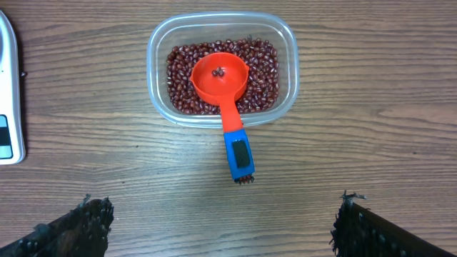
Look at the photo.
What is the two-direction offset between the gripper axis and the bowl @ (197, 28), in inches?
Left: 1.3 inches, up: 2.6 inches.
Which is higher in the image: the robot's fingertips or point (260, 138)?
Point (260, 138).
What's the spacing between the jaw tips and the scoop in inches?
7.5 inches.
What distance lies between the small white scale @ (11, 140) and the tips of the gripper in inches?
12.9 inches.
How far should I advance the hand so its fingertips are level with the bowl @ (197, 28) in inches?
8.0 inches.
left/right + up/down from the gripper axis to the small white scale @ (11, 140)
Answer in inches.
Left: 10.5 inches, down: 2.4 inches.
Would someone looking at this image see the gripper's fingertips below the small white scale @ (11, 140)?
Yes.
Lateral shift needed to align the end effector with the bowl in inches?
Left: 1.3 inches.
